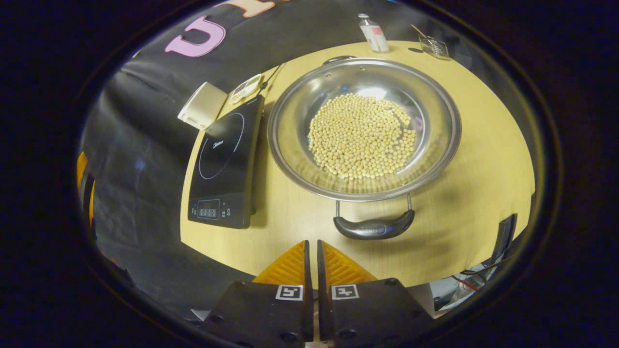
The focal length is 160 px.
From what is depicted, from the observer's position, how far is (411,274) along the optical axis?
137 mm

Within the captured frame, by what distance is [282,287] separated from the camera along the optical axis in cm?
6.2

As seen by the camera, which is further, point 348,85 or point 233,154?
point 233,154

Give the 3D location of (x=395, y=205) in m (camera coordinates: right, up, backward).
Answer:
(0.116, -0.042, -0.188)

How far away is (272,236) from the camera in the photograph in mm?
262

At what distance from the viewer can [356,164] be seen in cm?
22.8

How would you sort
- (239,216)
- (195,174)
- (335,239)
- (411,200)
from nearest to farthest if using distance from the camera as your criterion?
(411,200), (335,239), (239,216), (195,174)

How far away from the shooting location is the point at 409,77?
6.33 inches

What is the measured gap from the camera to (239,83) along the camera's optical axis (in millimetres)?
592

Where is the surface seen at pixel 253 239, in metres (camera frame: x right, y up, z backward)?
(-0.116, -0.143, -0.280)

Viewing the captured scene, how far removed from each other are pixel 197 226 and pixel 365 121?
61.0cm

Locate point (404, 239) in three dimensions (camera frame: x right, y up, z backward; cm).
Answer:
(12.3, -9.2, -16.3)

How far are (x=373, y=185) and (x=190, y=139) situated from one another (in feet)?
3.139

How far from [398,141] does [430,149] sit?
2.25 inches

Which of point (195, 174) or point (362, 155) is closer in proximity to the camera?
point (362, 155)

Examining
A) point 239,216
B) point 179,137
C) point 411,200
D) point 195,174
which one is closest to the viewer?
point 411,200

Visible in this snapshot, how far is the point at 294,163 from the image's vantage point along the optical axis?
0.703 ft

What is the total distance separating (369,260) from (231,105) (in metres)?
0.736

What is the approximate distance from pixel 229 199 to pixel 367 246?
250 millimetres

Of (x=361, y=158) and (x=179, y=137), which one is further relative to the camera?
(x=179, y=137)

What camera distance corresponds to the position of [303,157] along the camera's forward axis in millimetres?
246

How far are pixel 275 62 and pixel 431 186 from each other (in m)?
0.747

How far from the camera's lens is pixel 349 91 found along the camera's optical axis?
25.6 centimetres
